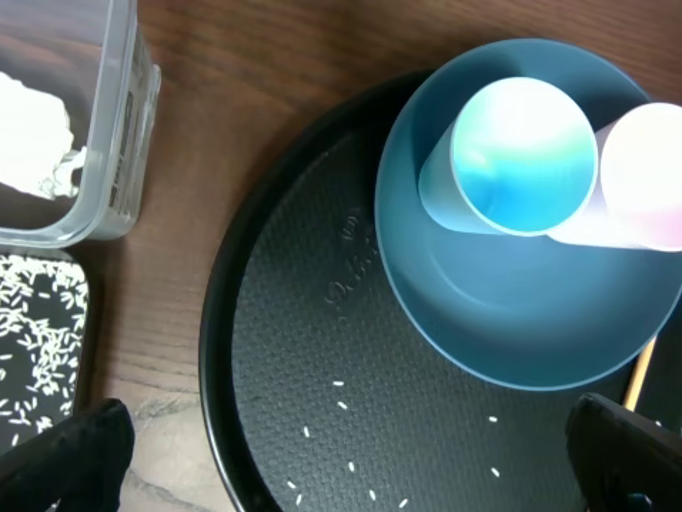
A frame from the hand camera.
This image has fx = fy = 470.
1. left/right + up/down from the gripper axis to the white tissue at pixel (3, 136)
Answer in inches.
left: 7.0in and up: 1.0in
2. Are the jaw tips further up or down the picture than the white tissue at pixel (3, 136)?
down
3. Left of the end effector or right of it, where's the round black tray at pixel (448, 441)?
right
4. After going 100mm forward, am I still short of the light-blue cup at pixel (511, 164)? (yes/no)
yes
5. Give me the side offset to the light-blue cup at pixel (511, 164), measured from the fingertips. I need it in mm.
right: 93mm
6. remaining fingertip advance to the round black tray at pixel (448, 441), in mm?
about 143mm
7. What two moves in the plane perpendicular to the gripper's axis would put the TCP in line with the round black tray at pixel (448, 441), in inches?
right: 2.5in and down: 6.4in
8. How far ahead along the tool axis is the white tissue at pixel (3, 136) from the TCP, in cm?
about 16.6cm
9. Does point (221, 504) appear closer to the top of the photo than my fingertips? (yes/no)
no
